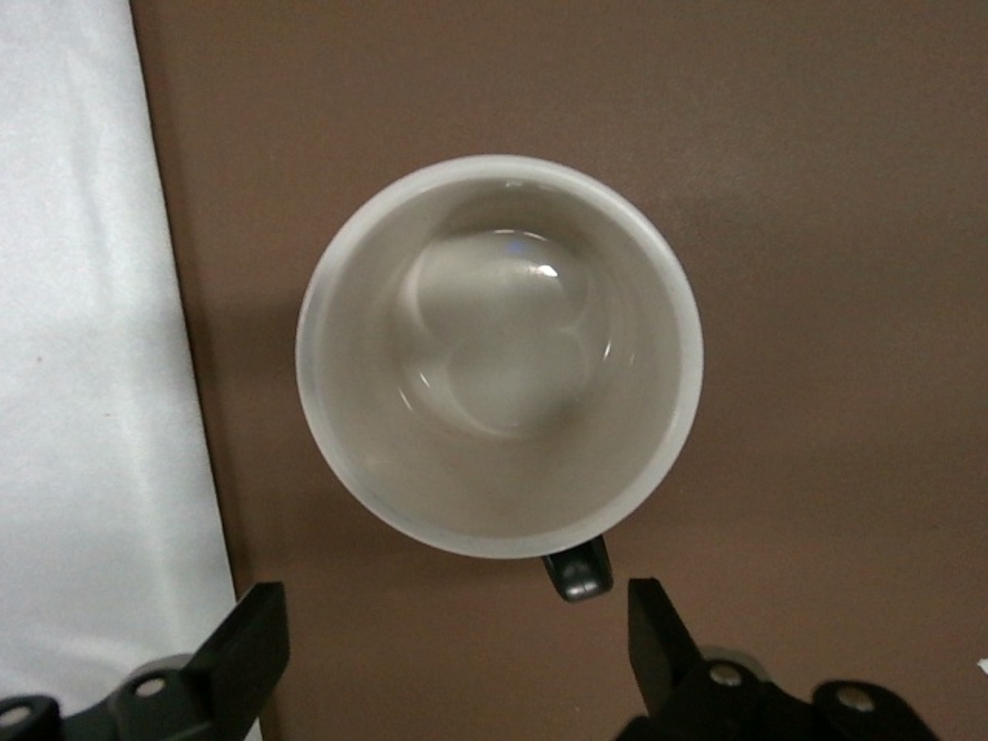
L/R of the mug w.r.t. gripper:
right
lens-to-mug distance:
9 inches
required vertical fingertip shift to the mug, wrist frame:
up 2 inches
